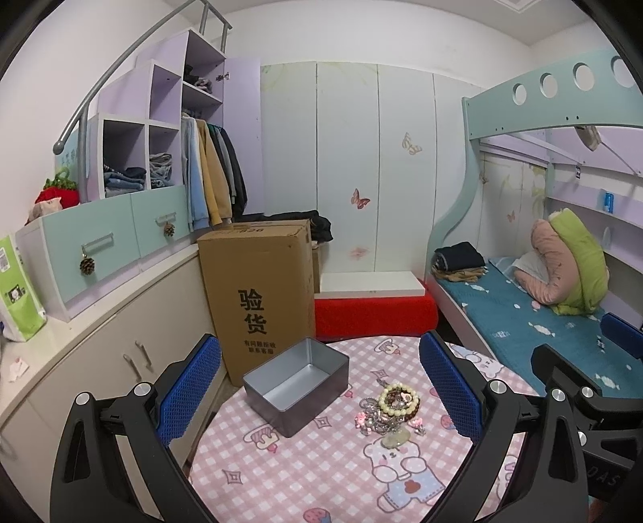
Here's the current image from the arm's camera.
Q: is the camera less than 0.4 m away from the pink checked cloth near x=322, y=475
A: yes
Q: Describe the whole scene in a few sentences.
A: This is a child's bedroom with a teal bunk-style bed on the right and lilac and mint storage units with hanging clothes on the left. A round table with a pink checked cover stands in front, holding an open grey box and some beaded jewellery. A tall cardboard box and a red item topped with a white panel are behind it, against a pale wall decorated with butterflies.
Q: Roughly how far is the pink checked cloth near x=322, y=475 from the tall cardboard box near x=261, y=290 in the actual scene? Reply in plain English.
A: The estimated distance from the tall cardboard box near x=261, y=290 to the pink checked cloth near x=322, y=475 is 0.815 m.
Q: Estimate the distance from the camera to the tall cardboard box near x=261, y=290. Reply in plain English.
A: The camera sees the tall cardboard box near x=261, y=290 at a depth of 0.995 m.
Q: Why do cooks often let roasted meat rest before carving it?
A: Resting helps the meat hold on to its juices when it is cut.
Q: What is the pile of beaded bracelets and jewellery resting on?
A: The jewellery is on the table covered with a pink checked cloth.
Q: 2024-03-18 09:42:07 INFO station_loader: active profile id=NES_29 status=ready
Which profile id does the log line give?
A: NES_29
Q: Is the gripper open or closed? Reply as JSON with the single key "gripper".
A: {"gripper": "open"}
